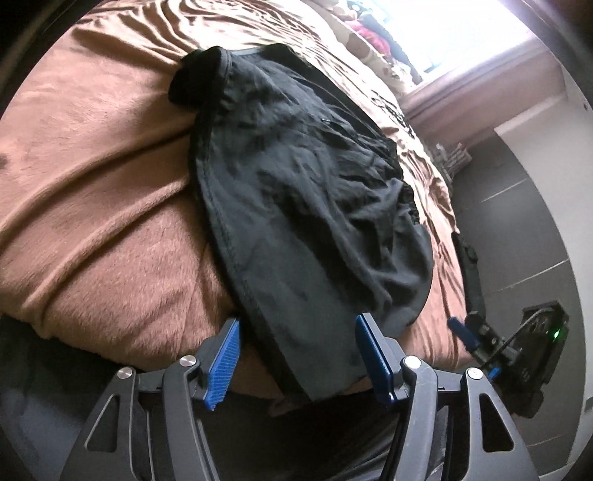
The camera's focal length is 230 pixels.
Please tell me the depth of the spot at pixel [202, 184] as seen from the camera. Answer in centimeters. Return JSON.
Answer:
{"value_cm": 10.8}
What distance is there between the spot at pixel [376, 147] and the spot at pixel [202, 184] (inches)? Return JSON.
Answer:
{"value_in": 10.2}
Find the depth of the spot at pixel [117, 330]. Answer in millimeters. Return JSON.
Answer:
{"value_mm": 71}
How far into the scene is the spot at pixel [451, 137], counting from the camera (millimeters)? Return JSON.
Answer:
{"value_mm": 1410}
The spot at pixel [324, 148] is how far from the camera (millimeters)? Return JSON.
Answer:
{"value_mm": 201}
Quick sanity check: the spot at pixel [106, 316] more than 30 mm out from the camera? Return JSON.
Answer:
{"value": true}
